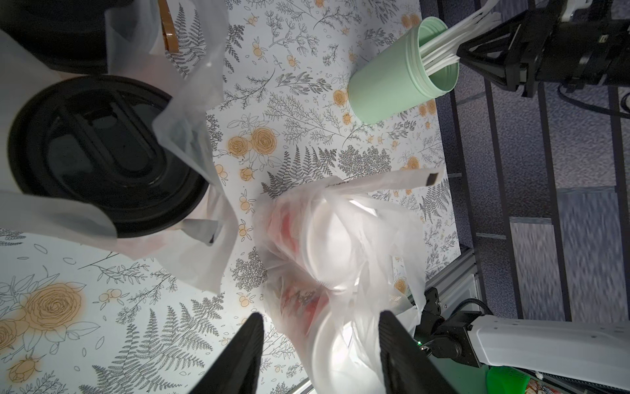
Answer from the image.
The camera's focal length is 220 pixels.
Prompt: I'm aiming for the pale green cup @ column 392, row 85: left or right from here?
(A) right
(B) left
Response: A

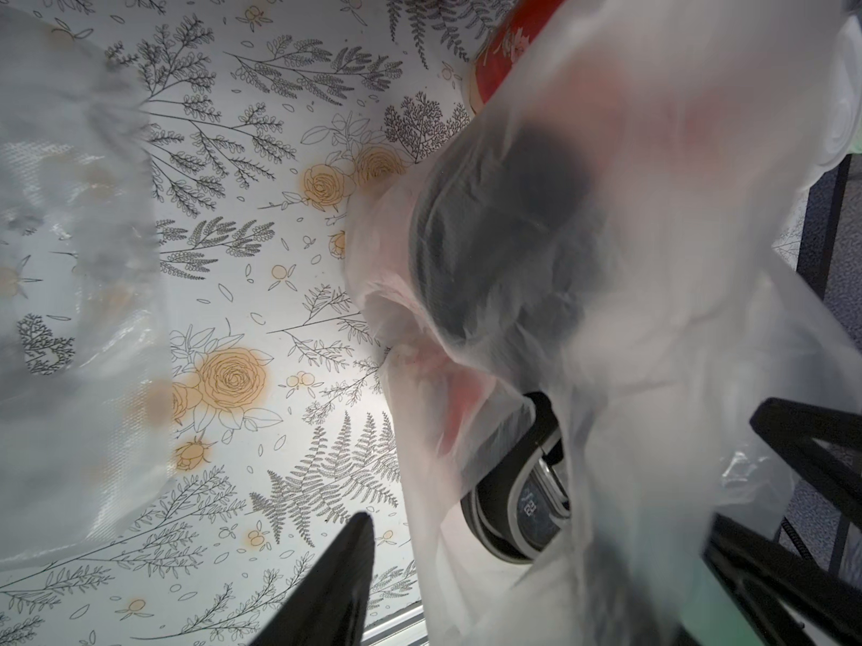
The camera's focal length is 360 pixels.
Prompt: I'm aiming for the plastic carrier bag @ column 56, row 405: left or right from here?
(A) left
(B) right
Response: A

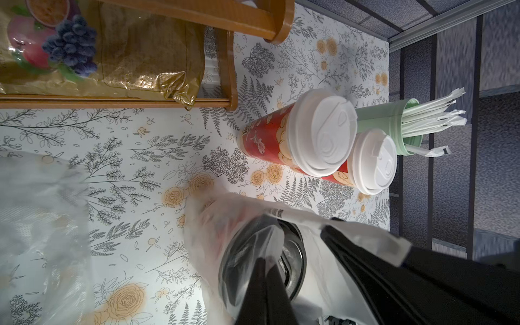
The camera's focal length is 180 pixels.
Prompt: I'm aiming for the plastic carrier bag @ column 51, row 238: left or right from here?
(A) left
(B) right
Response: A

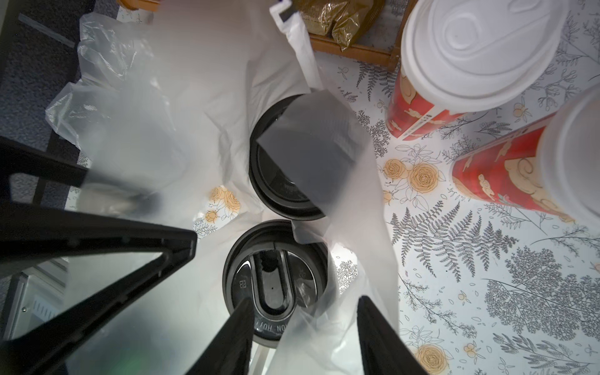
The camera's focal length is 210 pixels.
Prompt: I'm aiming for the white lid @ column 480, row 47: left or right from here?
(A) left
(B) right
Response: B

